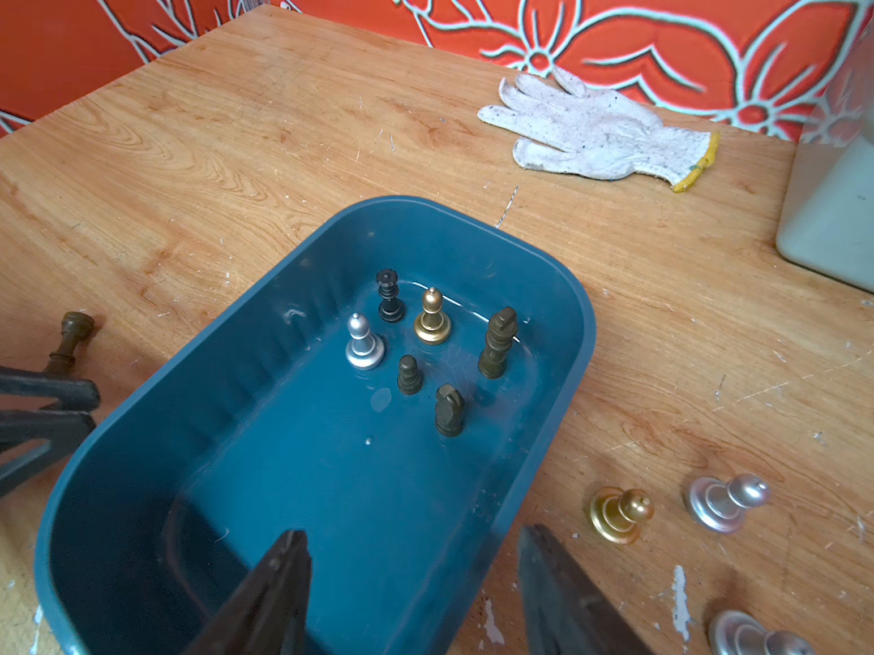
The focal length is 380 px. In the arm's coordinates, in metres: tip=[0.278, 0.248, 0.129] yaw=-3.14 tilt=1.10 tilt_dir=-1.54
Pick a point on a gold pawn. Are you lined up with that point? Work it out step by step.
Gold pawn: at (620, 513)
Spot straight below the gripper: (425, 588)
Gap right in the image: about 0.094 m
Gap up in the image: about 0.028 m
Image right, in the arm's axes = (cos(yaw), sin(yaw)) = (cos(-3.14), sin(-3.14)) = (-1.000, -0.002)
Image up, in the arm's axes = (-sin(yaw), cos(yaw)) = (0.002, -1.000)
Move = gap right * image right + gap up * image up = 0.094 * (-1.000, -0.002) + 0.028 * (0.002, -1.000) = (-0.094, -0.028) m
Target = tip + move = (0.278, 0.248) + (-0.094, -0.028) = (0.184, 0.220) m
Distance to move = sqrt((-0.094)^2 + (-0.028)^2) = 0.098 m
Lined up (within 0.02 m)? 0.098 >= 0.02, so no
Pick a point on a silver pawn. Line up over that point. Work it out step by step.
Silver pawn: at (725, 503)
Spot straight below the gripper: (425, 588)
Gap right in the image: about 0.148 m
Gap up in the image: about 0.033 m
Image right, in the arm's axes = (cos(yaw), sin(yaw)) = (cos(-3.14), sin(-3.14)) = (-1.000, -0.002)
Image up, in the arm's axes = (-sin(yaw), cos(yaw)) = (0.002, -1.000)
Move = gap right * image right + gap up * image up = 0.148 * (-1.000, -0.002) + 0.033 * (0.002, -1.000) = (-0.148, -0.033) m
Target = tip + move = (0.278, 0.248) + (-0.148, -0.033) = (0.130, 0.215) m
Distance to move = sqrt((-0.148)^2 + (-0.033)^2) = 0.152 m
Lined up already (within 0.02 m)? 0.152 >= 0.02, so no
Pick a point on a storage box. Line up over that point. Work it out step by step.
Storage box: at (294, 469)
Spot straight below the gripper: (425, 588)
Gap right in the image: about -0.075 m
Gap up in the image: about 0.053 m
Image right, in the arm's axes = (cos(yaw), sin(yaw)) = (cos(-3.14), sin(-3.14)) = (-1.000, -0.002)
Image up, in the arm's axes = (-sin(yaw), cos(yaw)) = (0.002, -1.000)
Move = gap right * image right + gap up * image up = -0.075 * (-1.000, -0.002) + 0.053 * (0.002, -1.000) = (0.075, -0.053) m
Target = tip + move = (0.278, 0.248) + (0.075, -0.053) = (0.353, 0.195) m
Distance to move = sqrt(0.075^2 + (-0.053)^2) = 0.092 m
Lined up already (within 0.02 m)? 0.092 >= 0.02, so no
